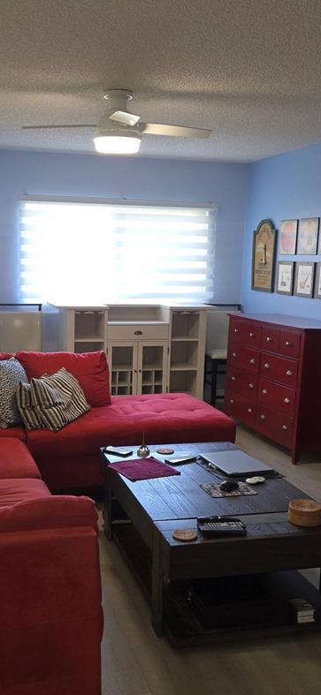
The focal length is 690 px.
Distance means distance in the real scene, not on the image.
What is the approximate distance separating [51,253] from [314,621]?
4548 mm

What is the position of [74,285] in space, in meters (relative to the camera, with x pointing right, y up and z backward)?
(-0.81, 0.58, -6.54)

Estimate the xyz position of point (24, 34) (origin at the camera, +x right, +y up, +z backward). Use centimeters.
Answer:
(-58, 132, -296)

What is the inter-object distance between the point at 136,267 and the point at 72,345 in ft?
3.91

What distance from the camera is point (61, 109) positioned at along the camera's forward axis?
4522 millimetres

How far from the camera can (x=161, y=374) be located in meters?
6.26

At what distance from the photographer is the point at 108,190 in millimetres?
6549

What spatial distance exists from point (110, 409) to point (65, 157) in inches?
118

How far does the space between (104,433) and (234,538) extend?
1569 millimetres

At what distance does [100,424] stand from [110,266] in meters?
2.90

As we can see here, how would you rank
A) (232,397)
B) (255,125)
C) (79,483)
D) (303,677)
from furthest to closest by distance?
(232,397), (255,125), (79,483), (303,677)

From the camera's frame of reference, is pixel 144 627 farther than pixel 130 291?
No

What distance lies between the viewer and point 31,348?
20.0 ft

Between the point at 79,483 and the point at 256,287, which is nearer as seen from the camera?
the point at 79,483

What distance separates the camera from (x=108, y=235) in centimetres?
659

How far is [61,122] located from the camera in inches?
198

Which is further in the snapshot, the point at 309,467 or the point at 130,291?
the point at 130,291

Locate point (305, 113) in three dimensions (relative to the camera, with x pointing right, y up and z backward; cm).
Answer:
(90, 146, -444)

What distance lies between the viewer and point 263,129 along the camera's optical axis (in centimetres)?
500

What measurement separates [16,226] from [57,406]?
2.82m

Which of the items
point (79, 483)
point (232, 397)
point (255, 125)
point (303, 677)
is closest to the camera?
point (303, 677)

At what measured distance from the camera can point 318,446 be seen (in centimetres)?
500

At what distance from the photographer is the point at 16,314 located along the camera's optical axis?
6.05m
